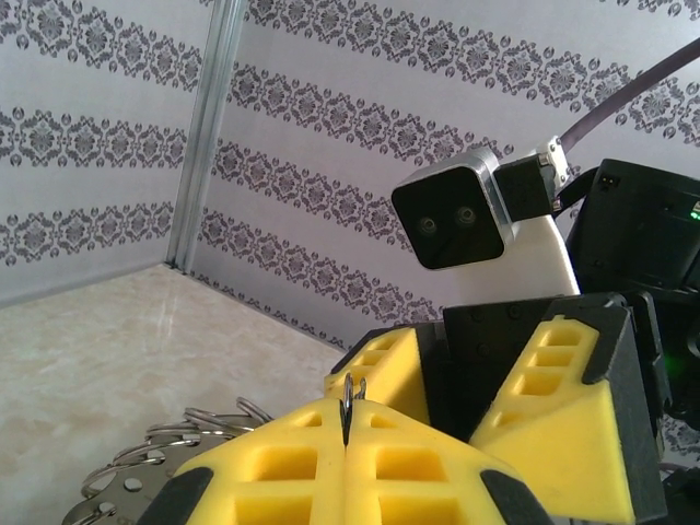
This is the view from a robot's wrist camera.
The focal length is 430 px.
estimated 3D distance, pixel (244, 109) to pixel (339, 247) - 29 centimeters
more distant: pixel (208, 459) or pixel (442, 342) - pixel (442, 342)
pixel (331, 338) depth from viewpoint - 78 centimeters
camera depth of pixel (426, 312) - 71 centimeters
3D distance between pixel (426, 312) and pixel (442, 342) - 53 centimeters
viewer distance to pixel (657, 43) - 54 centimeters
distance from camera to pixel (339, 247) - 74 centimeters
viewer distance to pixel (244, 109) - 75 centimeters
